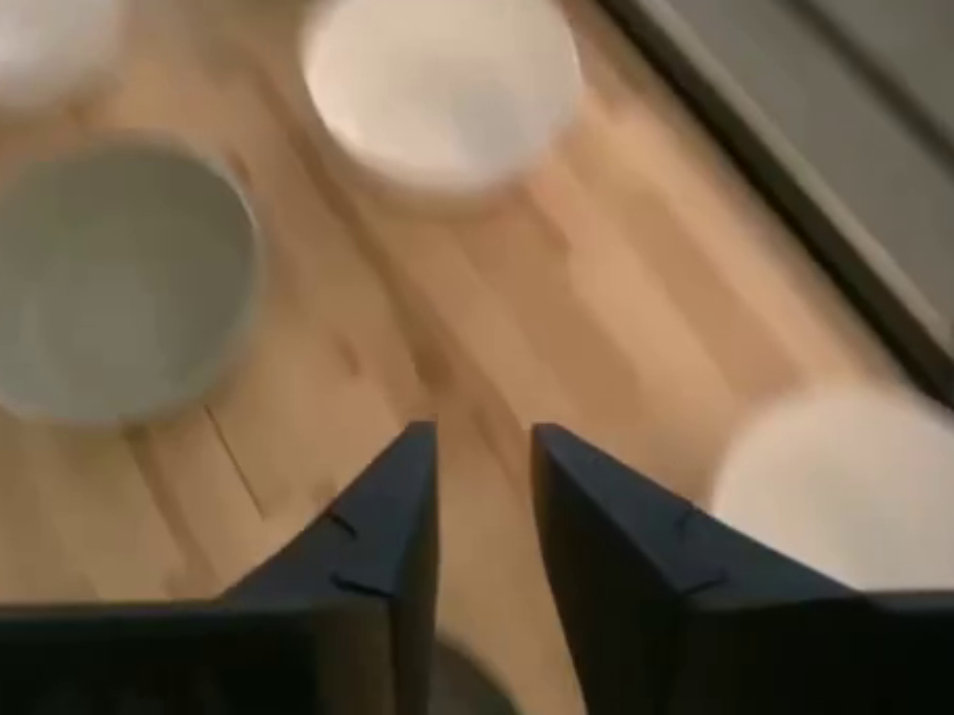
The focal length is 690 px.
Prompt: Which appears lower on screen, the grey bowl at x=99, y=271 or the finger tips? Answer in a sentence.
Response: The finger tips are lower in the picture.

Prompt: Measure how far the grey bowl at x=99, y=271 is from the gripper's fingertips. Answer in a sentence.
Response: I'd put it at 347 mm.

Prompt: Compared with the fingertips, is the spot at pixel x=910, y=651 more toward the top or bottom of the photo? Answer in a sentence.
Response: The spot at pixel x=910, y=651 is closer to the bottom edge than the fingertips.

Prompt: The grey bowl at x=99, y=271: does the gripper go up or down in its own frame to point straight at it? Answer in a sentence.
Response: It's down in the gripper's frame.

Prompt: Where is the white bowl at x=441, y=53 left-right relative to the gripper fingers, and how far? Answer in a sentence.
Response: It's 7 mm to the left.

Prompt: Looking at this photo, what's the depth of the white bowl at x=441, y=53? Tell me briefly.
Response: Estimated at 460 mm.

